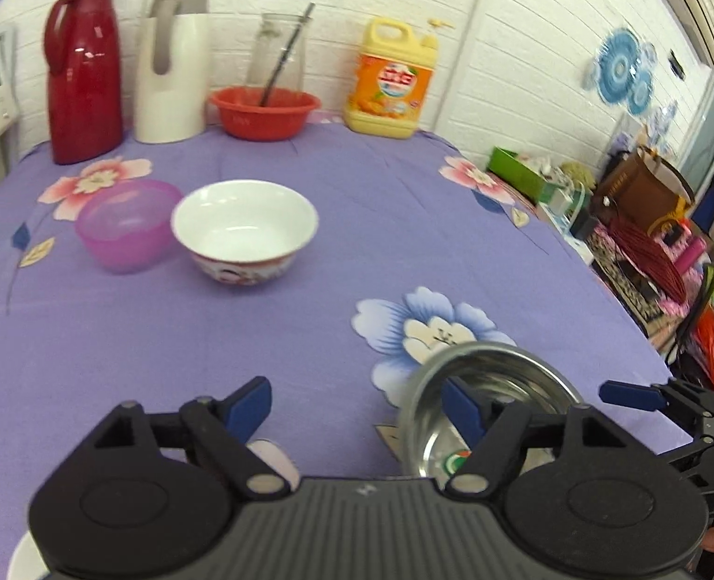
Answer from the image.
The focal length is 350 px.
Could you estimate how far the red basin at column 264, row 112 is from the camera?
Around 0.437m.
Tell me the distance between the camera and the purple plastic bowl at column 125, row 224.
Around 0.280m.
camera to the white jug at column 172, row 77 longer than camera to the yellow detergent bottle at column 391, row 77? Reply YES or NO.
NO.
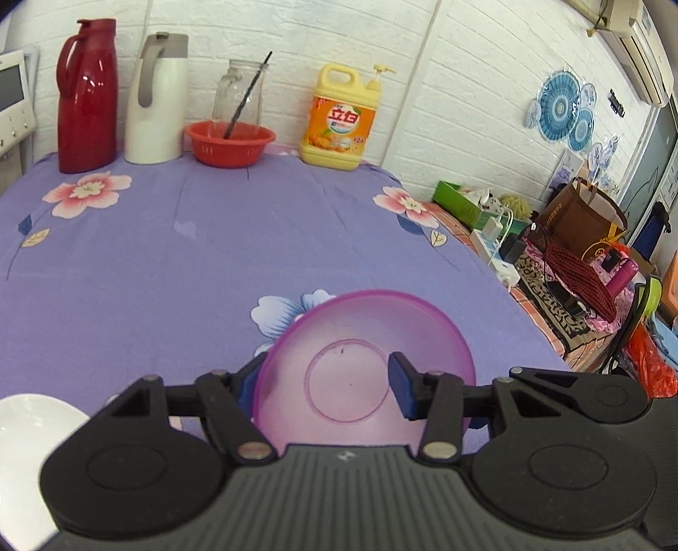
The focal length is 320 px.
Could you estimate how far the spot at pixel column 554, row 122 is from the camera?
Around 0.933m.
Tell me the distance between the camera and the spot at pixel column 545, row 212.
Around 0.965m.
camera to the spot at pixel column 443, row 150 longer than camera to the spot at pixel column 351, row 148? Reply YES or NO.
YES.
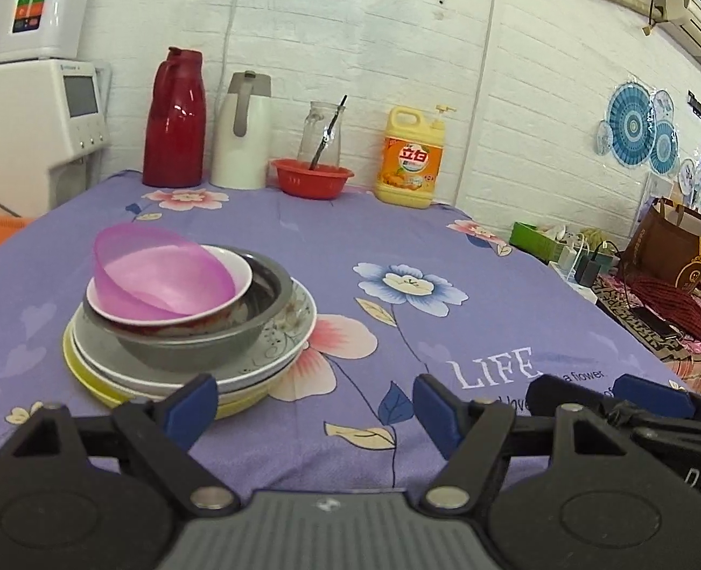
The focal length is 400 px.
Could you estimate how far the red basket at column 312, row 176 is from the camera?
Around 0.800m.
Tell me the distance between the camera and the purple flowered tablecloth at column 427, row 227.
Around 0.778m.
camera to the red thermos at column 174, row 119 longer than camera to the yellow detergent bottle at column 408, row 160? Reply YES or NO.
NO.
